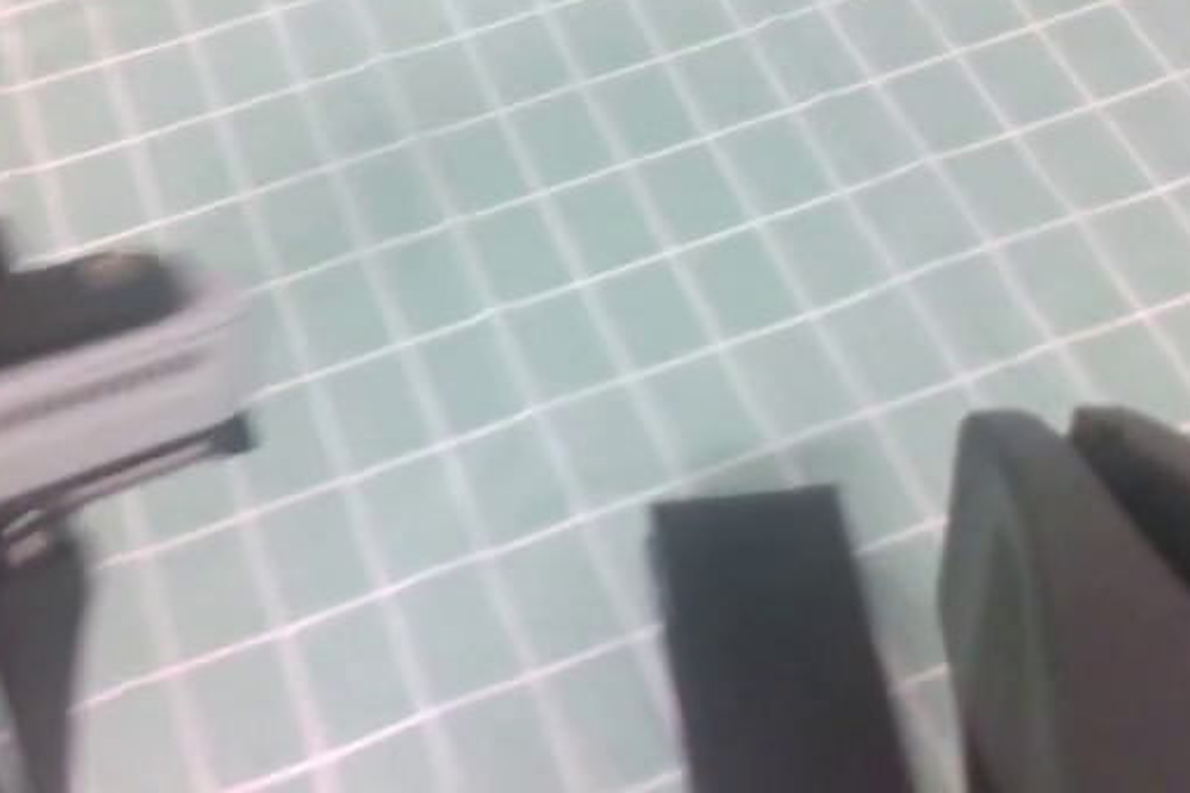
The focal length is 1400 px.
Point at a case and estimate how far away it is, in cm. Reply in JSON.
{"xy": [766, 630], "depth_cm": 46.6}
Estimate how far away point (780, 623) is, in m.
0.466
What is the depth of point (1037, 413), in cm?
54.7
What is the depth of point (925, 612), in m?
0.506
